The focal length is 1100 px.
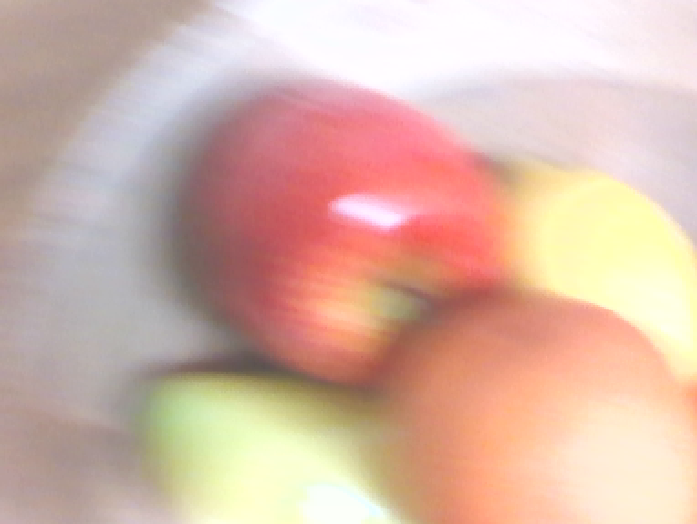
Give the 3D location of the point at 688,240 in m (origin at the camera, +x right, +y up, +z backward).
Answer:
(0.099, 0.006, -0.327)

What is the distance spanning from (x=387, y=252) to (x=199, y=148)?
0.197 ft

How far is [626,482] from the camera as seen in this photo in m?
0.237

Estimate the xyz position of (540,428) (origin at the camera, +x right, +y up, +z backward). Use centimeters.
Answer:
(4.1, -3.6, -23.8)

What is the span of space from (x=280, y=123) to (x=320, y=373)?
0.220 ft

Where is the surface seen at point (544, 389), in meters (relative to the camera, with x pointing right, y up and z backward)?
(0.042, -0.028, -0.239)

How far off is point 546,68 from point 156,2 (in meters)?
0.110

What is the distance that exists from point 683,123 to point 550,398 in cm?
11.4

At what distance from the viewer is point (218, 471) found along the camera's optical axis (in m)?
0.286

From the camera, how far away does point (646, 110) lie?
0.314 metres

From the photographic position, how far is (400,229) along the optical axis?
0.270m

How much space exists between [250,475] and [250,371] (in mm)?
37

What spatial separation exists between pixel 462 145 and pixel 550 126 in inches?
0.99

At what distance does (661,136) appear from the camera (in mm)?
316

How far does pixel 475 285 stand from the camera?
279 millimetres

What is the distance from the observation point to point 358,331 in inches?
10.95

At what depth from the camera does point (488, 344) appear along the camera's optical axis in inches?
9.81

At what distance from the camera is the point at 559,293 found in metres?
0.287
